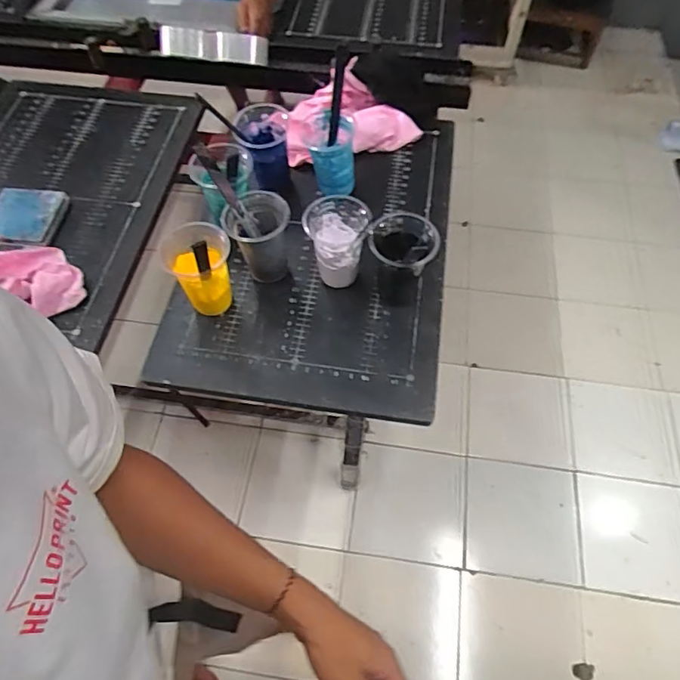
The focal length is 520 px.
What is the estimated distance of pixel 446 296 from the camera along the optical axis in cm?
171.1

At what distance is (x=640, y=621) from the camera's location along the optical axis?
1.242 meters

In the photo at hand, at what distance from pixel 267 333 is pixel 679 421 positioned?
133.3 centimetres

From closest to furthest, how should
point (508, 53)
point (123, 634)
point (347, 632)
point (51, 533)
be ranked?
point (51, 533) → point (123, 634) → point (347, 632) → point (508, 53)

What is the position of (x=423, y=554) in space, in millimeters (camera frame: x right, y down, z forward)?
(215, 553, 1326)

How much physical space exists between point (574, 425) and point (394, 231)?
3.525ft

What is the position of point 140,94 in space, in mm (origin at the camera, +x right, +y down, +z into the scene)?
(-394, -485, 1021)

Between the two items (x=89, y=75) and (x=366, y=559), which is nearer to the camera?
(x=89, y=75)

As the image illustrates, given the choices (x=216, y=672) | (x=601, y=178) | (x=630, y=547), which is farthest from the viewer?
(x=601, y=178)

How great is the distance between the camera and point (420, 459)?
1440mm

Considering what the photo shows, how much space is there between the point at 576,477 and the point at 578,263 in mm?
726

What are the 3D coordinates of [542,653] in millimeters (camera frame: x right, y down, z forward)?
(481, 746, 1228)

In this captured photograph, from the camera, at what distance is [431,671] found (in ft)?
3.957

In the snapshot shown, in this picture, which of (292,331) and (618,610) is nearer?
(292,331)

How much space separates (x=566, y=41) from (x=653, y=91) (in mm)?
395

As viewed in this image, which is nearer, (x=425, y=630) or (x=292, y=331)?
(x=292, y=331)

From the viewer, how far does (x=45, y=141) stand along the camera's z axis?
942mm

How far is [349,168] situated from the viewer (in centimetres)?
79.1

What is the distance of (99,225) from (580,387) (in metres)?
1.373

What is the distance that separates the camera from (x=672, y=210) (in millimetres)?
1802

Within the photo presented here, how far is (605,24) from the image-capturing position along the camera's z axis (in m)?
2.030

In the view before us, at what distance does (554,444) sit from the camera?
1462 mm

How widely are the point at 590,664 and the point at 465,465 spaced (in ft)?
1.722
